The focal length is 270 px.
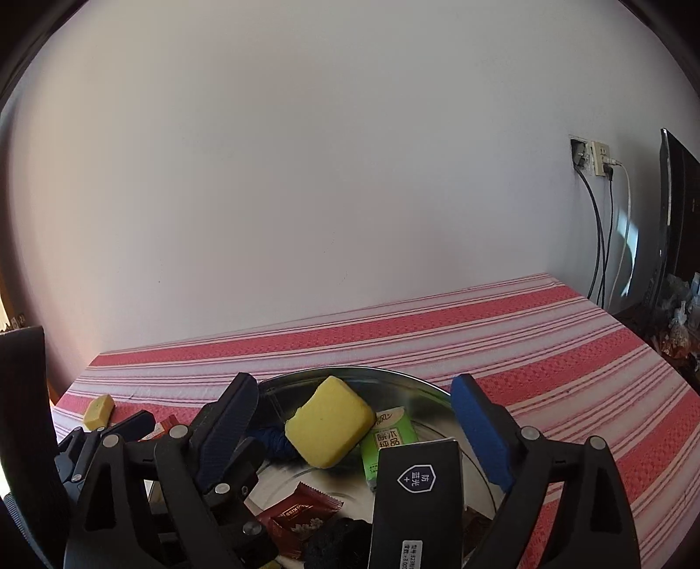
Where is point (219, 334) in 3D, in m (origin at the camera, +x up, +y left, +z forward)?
(-0.061, 0.259, 0.480)

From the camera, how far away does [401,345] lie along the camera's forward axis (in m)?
0.364

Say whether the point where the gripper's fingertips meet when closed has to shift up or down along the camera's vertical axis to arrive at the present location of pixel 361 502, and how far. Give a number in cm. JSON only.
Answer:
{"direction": "down", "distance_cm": 12.1}

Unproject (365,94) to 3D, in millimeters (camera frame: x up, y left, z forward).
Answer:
(329, -20, 333)

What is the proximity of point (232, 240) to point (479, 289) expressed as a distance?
1.498ft

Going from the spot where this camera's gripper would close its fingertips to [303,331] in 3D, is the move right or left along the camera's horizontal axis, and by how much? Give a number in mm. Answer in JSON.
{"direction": "left", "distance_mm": 82}

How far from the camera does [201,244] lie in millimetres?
426

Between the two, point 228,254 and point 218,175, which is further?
point 228,254

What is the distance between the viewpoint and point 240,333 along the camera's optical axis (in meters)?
0.467

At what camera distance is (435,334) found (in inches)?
14.61

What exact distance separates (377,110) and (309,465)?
1.565 ft

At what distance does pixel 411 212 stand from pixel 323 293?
20.9 centimetres

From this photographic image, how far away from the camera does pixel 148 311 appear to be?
478 millimetres

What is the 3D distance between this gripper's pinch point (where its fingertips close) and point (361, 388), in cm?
11.7

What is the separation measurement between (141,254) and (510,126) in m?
0.757

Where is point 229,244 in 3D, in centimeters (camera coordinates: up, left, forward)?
(10.3, 21.4, 42.9)

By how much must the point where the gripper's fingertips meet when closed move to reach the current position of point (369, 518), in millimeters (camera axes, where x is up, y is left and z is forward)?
(-126, -12, 26)

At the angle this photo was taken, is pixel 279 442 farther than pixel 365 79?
No

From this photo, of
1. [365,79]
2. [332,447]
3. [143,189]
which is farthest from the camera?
[143,189]

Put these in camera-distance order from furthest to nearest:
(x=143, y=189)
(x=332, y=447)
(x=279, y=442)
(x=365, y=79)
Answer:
(x=143, y=189) > (x=365, y=79) > (x=279, y=442) > (x=332, y=447)

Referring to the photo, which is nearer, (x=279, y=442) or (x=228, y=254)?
(x=279, y=442)

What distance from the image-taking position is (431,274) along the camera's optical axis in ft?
1.548

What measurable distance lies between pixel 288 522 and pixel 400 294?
1.343 ft

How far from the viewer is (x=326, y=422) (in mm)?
199

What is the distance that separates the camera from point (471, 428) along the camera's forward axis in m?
0.084

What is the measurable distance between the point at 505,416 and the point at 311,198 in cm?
40.7

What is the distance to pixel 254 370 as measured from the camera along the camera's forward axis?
361 mm
